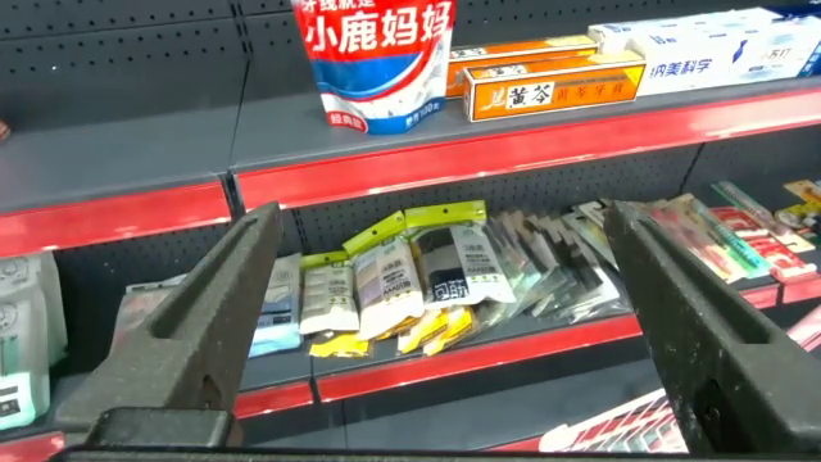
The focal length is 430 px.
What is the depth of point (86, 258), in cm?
78.4
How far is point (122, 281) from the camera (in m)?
0.818
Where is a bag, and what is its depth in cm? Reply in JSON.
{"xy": [379, 58], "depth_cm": 38.1}
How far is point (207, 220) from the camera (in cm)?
40.2
